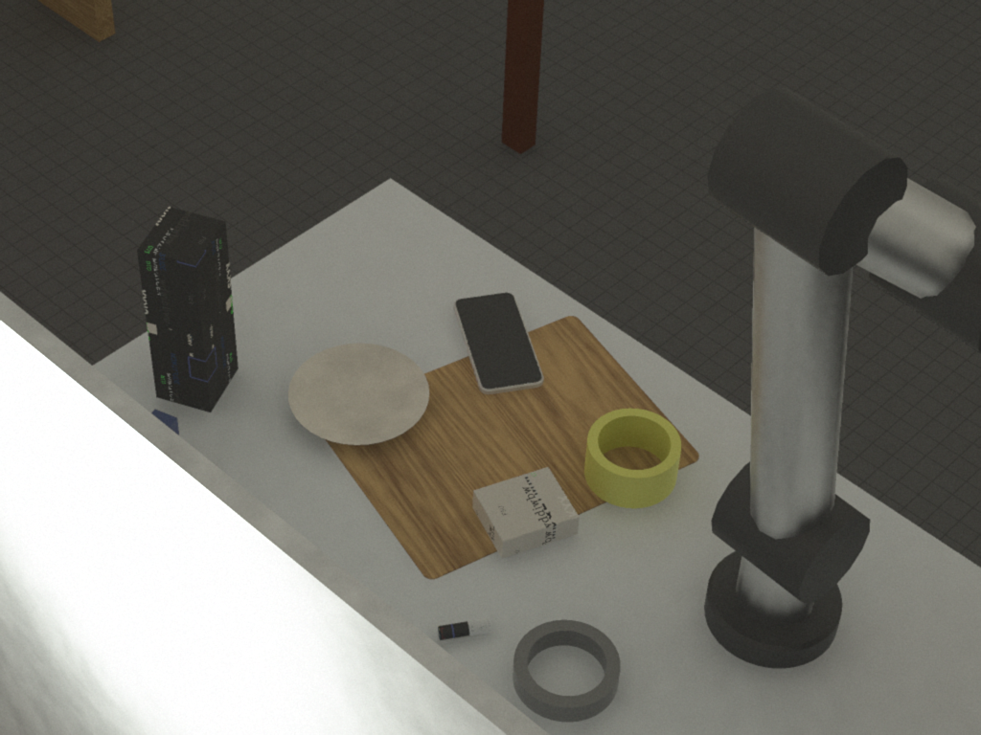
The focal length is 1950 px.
Q: Hey, which is nearer the camera, the surface at (783,471) or the phone located at (497,344)?
A: the surface at (783,471)
Q: How far is it from the box located at (525,512) over to the battery located at (464,629)?
A: roughly 0.5 ft
Q: Determine whether the battery located at (464,629) is positioned at a distance of less than 7.7 ft from the camera. True or false?
A: true
Q: quick q: the box located at (525,512) under 9 ft from the cam? True or false?
A: true
Q: Camera distance of the surface at (482,518)?
A: roughly 6.5 ft
